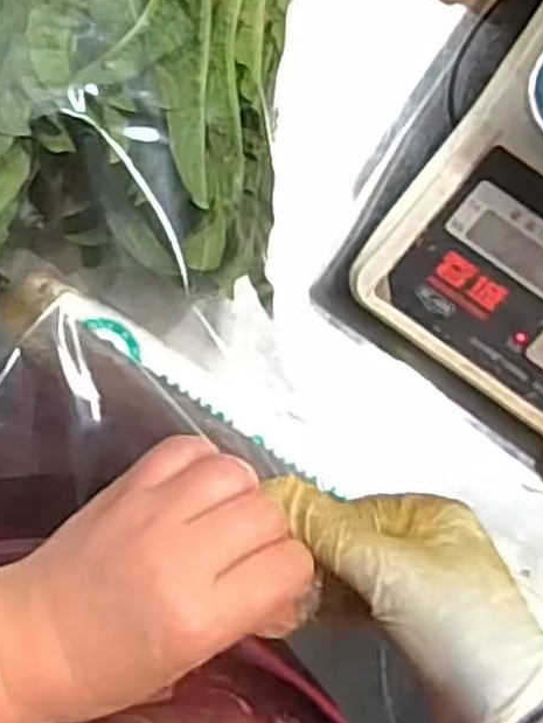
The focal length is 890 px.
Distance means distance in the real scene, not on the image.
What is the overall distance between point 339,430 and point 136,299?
0.446 ft

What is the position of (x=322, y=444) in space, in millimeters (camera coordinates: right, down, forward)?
(27, 43, 520)

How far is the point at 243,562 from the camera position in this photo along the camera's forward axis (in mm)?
334

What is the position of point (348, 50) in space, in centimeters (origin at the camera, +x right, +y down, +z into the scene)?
(5.7, -22.9, 63.3)

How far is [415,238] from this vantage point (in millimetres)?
438

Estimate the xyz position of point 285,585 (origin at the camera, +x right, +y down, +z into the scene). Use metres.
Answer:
(0.003, 0.077, 0.339)

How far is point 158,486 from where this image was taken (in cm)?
34.2

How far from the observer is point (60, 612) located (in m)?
0.330

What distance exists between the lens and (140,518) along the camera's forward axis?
0.333 metres

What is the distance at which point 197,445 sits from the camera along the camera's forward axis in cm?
35.7

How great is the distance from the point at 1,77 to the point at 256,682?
1.029 ft

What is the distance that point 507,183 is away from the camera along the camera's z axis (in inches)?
16.85

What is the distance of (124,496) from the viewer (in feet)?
1.120

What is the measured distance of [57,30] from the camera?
1.173 feet

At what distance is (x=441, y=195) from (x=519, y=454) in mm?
164
